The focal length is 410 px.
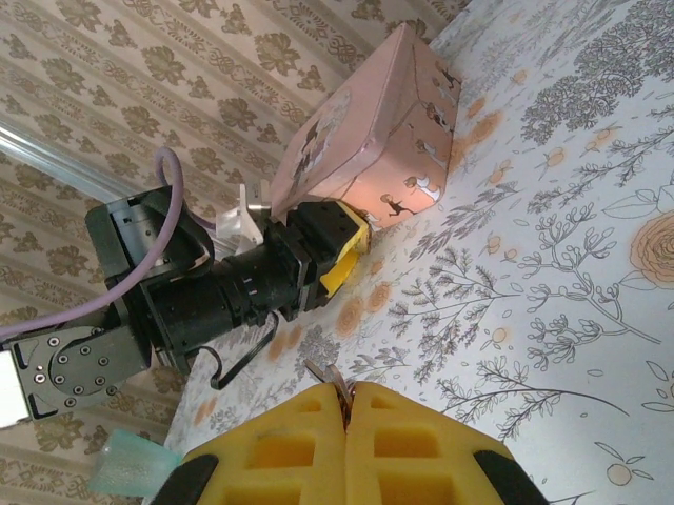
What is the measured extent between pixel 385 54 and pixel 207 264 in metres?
0.261

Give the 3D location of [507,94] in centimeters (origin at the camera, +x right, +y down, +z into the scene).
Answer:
(14.4, -13.6, 35.2)

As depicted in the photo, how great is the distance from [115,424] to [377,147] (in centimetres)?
71.5

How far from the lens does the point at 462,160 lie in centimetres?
35.8

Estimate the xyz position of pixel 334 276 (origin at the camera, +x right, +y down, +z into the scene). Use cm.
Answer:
(-0.6, 2.3, 39.8)

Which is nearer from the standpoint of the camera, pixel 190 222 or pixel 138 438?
pixel 190 222

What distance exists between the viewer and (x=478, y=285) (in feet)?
0.895

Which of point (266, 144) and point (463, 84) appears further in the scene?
point (266, 144)

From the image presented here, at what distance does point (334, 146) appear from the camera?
1.254ft

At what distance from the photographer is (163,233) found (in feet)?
0.906

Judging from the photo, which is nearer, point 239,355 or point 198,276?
point 198,276

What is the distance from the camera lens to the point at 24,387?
0.824 ft

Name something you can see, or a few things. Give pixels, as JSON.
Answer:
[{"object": "thin key", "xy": [330, 375]}]

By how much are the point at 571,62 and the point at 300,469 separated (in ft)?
1.136

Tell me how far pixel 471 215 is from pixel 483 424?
15.5cm

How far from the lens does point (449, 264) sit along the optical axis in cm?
30.8

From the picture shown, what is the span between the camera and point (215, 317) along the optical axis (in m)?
0.311

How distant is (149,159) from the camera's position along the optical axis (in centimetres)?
83.4
